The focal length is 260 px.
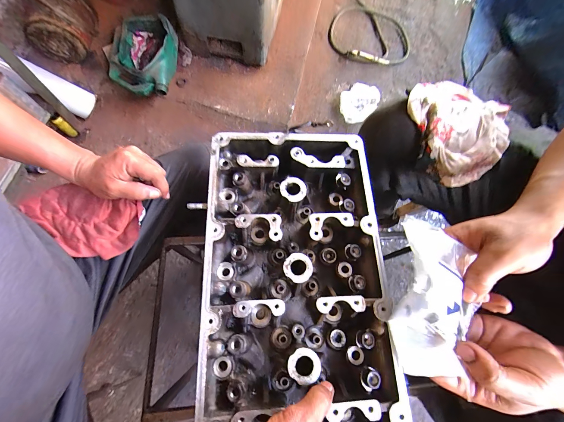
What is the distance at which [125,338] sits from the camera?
737 millimetres

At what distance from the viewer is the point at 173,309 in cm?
74.2

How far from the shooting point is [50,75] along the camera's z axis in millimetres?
856

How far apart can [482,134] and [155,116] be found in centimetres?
104.7

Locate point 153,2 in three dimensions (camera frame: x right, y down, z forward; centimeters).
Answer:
(-55.5, -90.3, 110.6)

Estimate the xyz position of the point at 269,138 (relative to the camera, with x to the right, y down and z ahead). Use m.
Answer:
(-0.018, -0.106, 0.374)

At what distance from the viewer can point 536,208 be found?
0.836 feet

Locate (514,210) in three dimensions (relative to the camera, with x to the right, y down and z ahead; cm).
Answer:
(23.8, 0.0, 26.2)

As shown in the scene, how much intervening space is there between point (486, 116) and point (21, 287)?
59.6 cm

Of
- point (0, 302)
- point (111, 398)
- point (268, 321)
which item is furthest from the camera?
point (111, 398)

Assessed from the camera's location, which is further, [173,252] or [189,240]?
[173,252]

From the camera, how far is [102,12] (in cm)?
107.5

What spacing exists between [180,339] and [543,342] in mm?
762

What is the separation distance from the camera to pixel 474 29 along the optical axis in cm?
137.9

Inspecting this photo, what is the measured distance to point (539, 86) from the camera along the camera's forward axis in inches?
47.01

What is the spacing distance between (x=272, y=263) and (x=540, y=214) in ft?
0.964

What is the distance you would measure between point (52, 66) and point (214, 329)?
125.4 centimetres

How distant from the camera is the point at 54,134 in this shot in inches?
14.14

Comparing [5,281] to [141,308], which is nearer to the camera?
[5,281]

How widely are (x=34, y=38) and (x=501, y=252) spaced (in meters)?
1.414

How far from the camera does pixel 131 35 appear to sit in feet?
3.158

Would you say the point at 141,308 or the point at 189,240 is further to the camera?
the point at 141,308

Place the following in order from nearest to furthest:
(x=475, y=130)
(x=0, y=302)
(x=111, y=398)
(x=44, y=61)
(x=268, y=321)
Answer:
1. (x=0, y=302)
2. (x=268, y=321)
3. (x=475, y=130)
4. (x=111, y=398)
5. (x=44, y=61)
